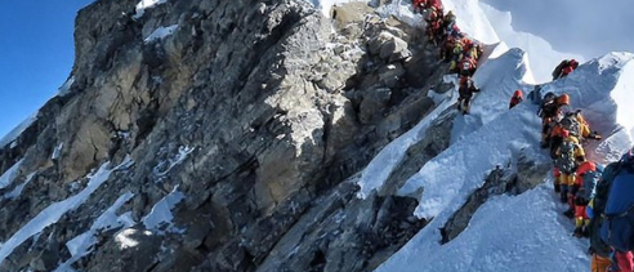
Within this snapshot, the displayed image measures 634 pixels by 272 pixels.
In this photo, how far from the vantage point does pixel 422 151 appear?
47.4 ft

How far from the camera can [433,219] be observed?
38.6ft

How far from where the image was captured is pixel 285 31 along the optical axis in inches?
978

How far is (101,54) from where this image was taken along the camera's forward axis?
1441 inches

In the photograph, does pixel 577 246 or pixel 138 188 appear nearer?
pixel 577 246

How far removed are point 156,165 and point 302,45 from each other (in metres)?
8.45

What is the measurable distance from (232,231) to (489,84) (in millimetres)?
10701

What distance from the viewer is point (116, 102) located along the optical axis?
105ft

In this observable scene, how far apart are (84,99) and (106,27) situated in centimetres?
955

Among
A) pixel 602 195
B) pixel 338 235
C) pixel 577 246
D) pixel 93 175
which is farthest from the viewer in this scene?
pixel 93 175

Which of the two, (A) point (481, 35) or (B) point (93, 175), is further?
(B) point (93, 175)

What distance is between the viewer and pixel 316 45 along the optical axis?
23.0 meters

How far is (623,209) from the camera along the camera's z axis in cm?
608

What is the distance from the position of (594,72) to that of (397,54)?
11075 mm

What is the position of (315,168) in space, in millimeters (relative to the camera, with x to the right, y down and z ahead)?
(-88, 1134, 19865)

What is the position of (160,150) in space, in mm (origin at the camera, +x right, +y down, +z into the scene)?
(-7363, 656, 26122)

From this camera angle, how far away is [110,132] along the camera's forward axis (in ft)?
105

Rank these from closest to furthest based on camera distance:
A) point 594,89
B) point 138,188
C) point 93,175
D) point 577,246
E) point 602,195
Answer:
1. point 602,195
2. point 577,246
3. point 594,89
4. point 138,188
5. point 93,175

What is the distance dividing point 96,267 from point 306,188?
892cm

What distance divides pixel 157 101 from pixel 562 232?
83.5ft

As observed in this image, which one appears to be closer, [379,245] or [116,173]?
[379,245]

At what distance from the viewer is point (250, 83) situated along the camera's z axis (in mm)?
22889

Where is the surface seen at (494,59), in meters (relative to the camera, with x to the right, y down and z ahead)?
(4.91, -2.12, 15.81)
